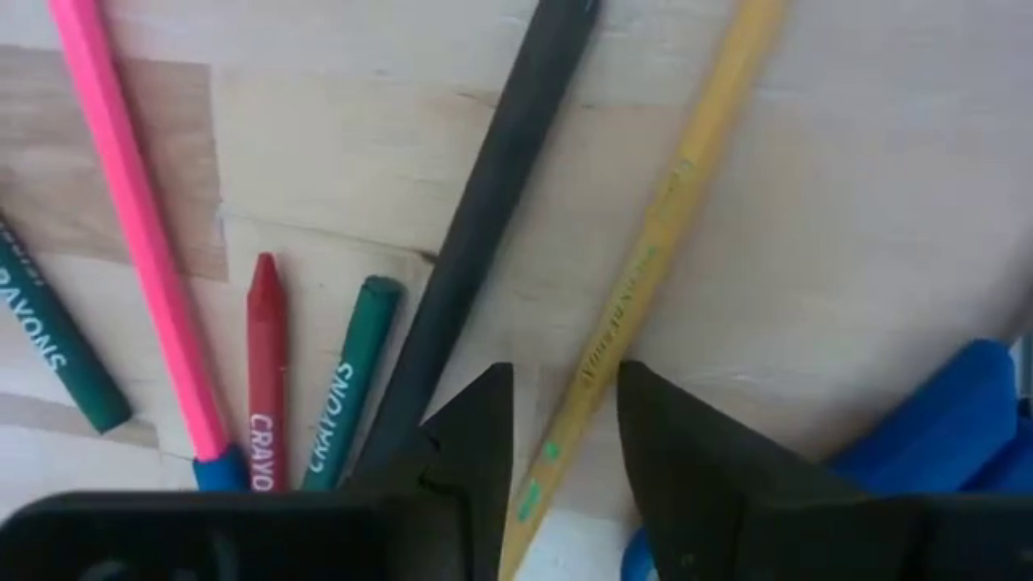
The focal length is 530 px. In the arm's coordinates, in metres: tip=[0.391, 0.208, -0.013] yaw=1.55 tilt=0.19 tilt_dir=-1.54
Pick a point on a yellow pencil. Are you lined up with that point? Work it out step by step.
Yellow pencil: at (646, 281)
Going straight down, the gripper lands at: (568, 378)
Gap right in the picture: about 0.014 m
Gap up in the picture: about 0.023 m
Picture right, in the arm's axes = (cos(yaw), sin(yaw)) = (cos(1.55), sin(1.55)) = (0.021, 1.000)
Picture up, in the arm's axes = (-sin(yaw), cos(yaw)) = (-1.000, 0.021)
Move = gap right * picture right + gap up * picture up = 0.014 * (0.021, 1.000) + 0.023 * (-1.000, 0.021) = (-0.023, 0.014) m
New position = tip + move = (0.391, 0.208) + (-0.023, 0.014) = (0.368, 0.222) m
Distance to move = sqrt((-0.023)^2 + 0.014^2) = 0.027 m
Lined up (within 0.02 m)? 0.027 >= 0.02, so no
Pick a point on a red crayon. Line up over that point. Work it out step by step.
Red crayon: at (267, 388)
Going straight down, the gripper lands at: (568, 378)
Gap right in the picture: about -0.069 m
Gap up in the picture: about -0.006 m
Picture right, in the arm's axes = (cos(yaw), sin(yaw)) = (cos(1.55), sin(1.55)) = (0.021, 1.000)
Picture up, in the arm's axes = (-sin(yaw), cos(yaw)) = (-1.000, 0.021)
Move = gap right * picture right + gap up * picture up = -0.069 * (0.021, 1.000) + (-0.006) * (-1.000, 0.021) = (0.005, -0.069) m
New position = tip + move = (0.391, 0.208) + (0.005, -0.069) = (0.396, 0.139) m
Distance to move = sqrt(0.005^2 + (-0.069)^2) = 0.069 m
Already lined up (within 0.02 m)? 0.069 >= 0.02, so no
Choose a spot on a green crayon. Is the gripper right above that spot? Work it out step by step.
Green crayon: at (342, 418)
Going straight down, the gripper lands at: (568, 378)
Gap right in the picture: about -0.050 m
Gap up in the picture: about -0.011 m
Picture right, in the arm's axes = (cos(yaw), sin(yaw)) = (cos(1.55), sin(1.55)) = (0.021, 1.000)
Picture up, in the arm's axes = (-sin(yaw), cos(yaw)) = (-1.000, 0.021)
Move = gap right * picture right + gap up * picture up = -0.050 * (0.021, 1.000) + (-0.011) * (-1.000, 0.021) = (0.010, -0.050) m
New position = tip + move = (0.391, 0.208) + (0.010, -0.050) = (0.401, 0.158) m
Distance to move = sqrt(0.010^2 + (-0.050)^2) = 0.051 m
Lined up (within 0.02 m)? 0.051 >= 0.02, so no
